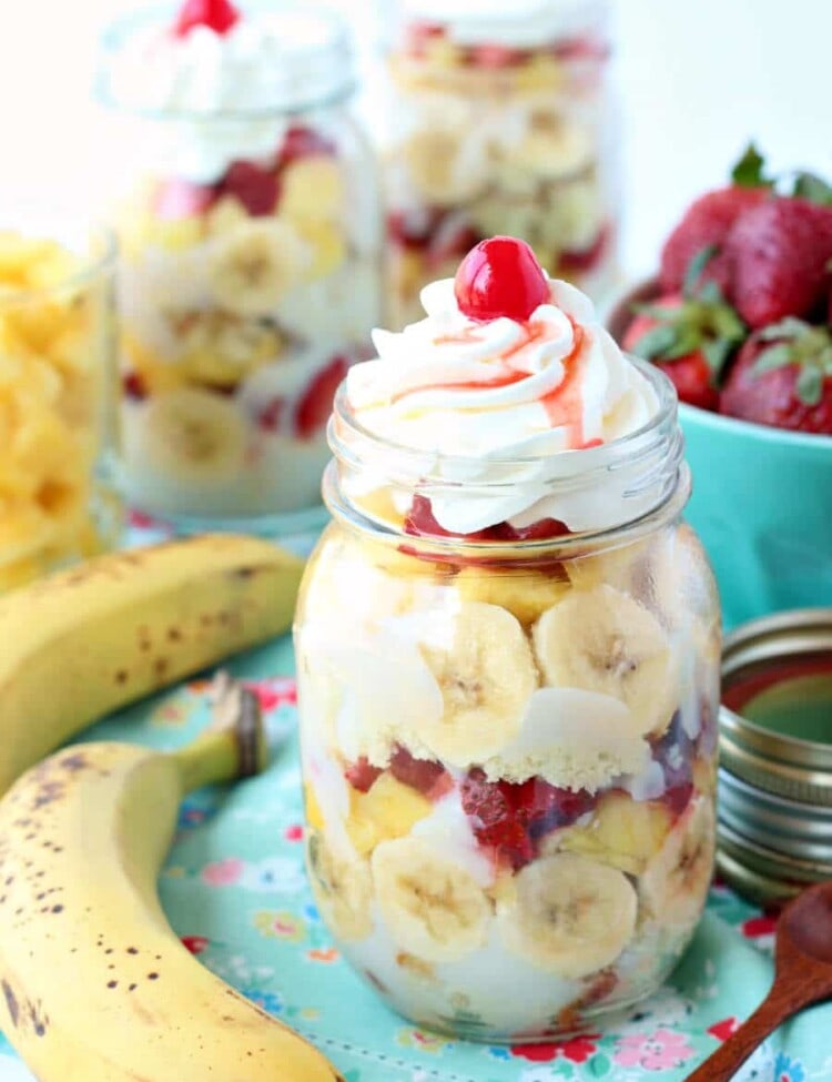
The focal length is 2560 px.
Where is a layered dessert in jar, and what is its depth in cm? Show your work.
Position in the image: (506, 665)
Edges: (500, 238), (517, 1037)
Apparent size = √((517 - 500)² + (1037 - 238)²) = 799 px
True size ≈ 15.7 cm
Distance = focal length × true size / apparent size = 2560 × 15.7 / 799 = 50.3 cm
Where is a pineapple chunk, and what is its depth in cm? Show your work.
Position in the image: (619, 832)
Edges: (546, 846), (672, 822)
Apparent size = √((672 - 546)² + (846 - 822)²) = 128 px
True size ≈ 2.5 cm
Distance = focal length × true size / apparent size = 2560 × 2.5 / 128 = 50.0 cm
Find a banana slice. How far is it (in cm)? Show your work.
Position in the image: (478, 683)
Edges: (465, 766), (489, 605)
Apparent size = √((489 - 465)² + (766 - 605)²) = 163 px
True size ≈ 3.1 cm
Distance = focal length × true size / apparent size = 2560 × 3.1 / 163 = 48.7 cm
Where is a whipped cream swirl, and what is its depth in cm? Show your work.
Position in the image: (506, 413)
Edges: (348, 380), (641, 428)
Apparent size = √((641 - 348)² + (428 - 380)²) = 297 px
True size ≈ 5.8 cm
Distance = focal length × true size / apparent size = 2560 × 5.8 / 297 = 50.0 cm
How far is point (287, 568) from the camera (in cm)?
67.8
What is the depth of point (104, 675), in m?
0.641
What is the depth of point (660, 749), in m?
0.505
